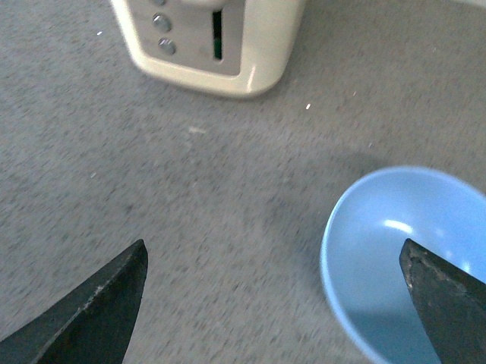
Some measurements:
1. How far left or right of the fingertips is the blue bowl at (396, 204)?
right: 0.111 m
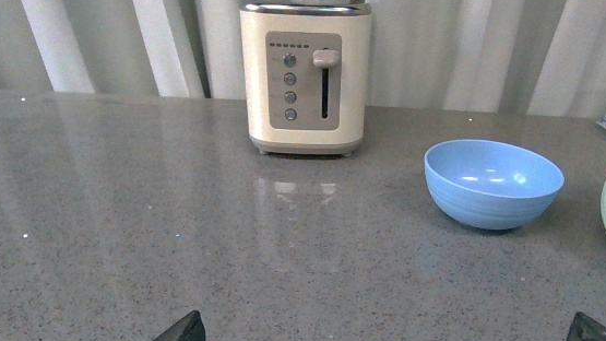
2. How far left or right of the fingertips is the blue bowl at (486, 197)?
right: 0.118 m
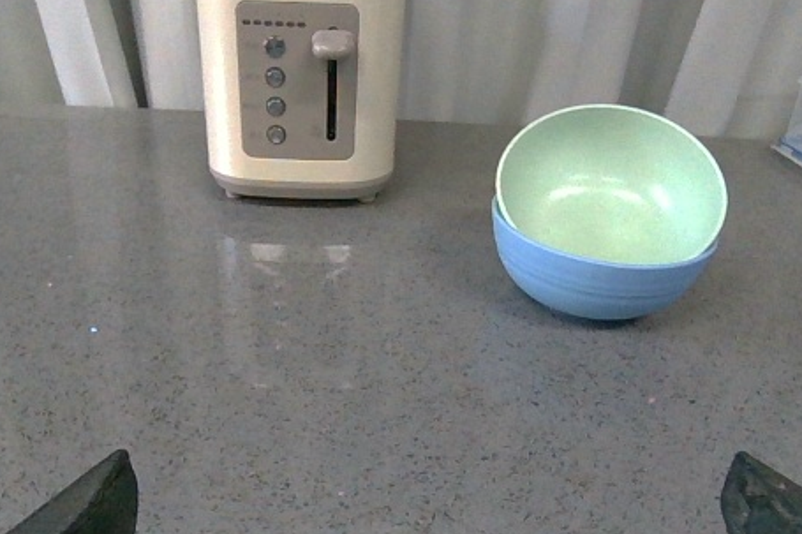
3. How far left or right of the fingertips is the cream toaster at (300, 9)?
left: 0.047 m
